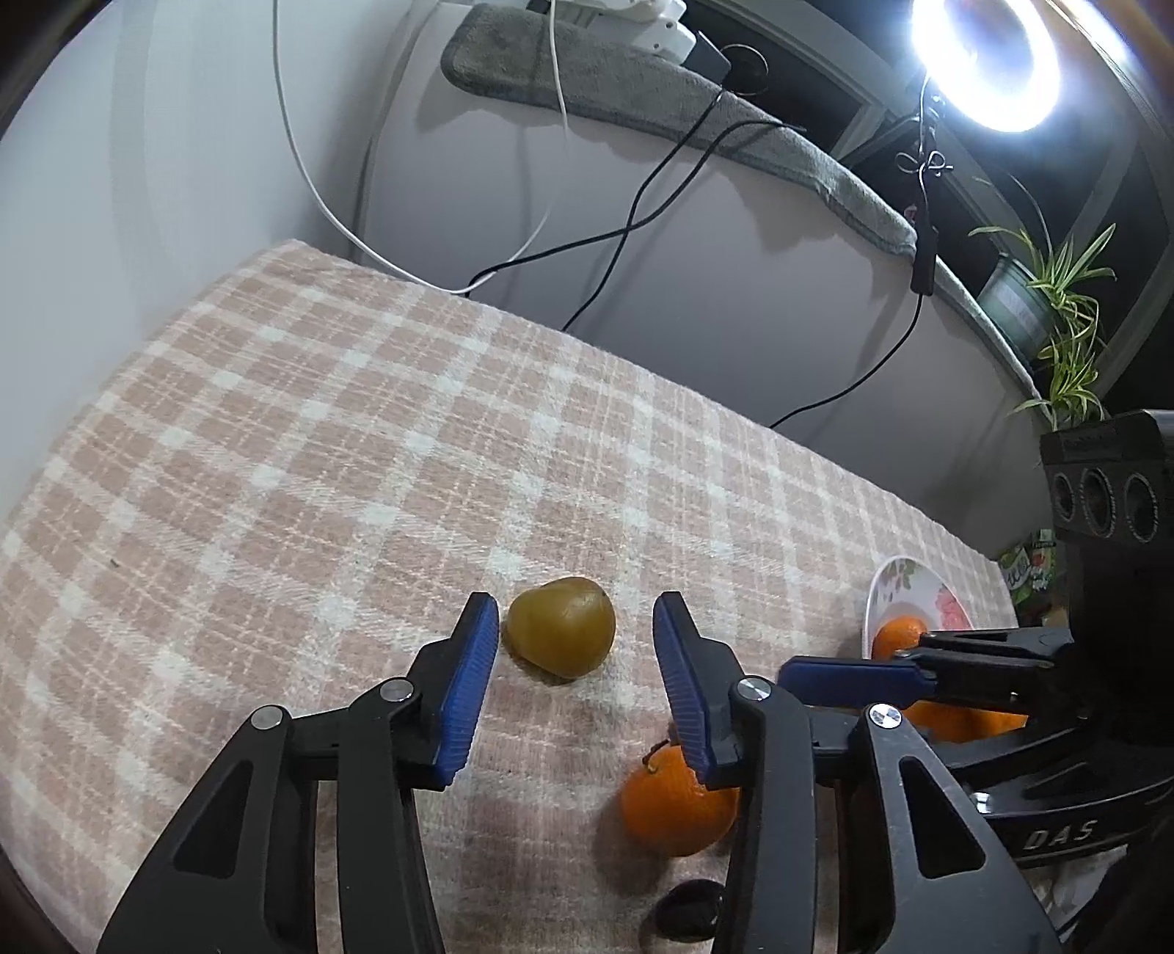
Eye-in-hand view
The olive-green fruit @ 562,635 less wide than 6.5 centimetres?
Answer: Yes.
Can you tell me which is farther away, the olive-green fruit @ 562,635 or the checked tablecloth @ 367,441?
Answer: The checked tablecloth.
